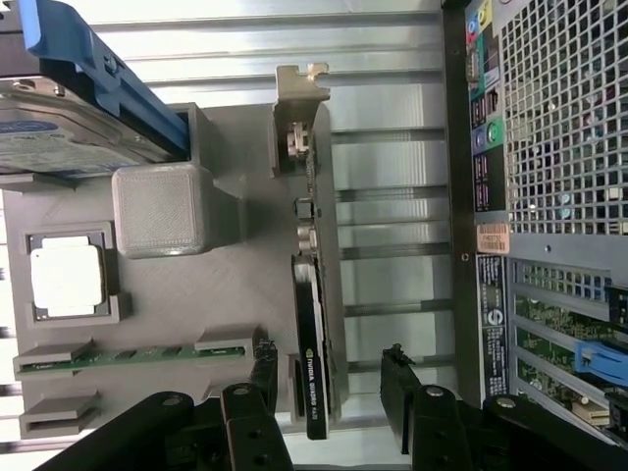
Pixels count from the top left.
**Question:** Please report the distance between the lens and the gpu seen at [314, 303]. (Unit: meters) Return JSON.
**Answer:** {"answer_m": 0.185}

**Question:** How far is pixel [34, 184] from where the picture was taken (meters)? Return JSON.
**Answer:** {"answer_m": 0.225}

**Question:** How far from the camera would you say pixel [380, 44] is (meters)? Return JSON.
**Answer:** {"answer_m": 0.263}

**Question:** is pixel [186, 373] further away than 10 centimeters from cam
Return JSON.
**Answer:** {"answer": true}

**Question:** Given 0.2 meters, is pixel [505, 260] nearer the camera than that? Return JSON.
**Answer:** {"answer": false}

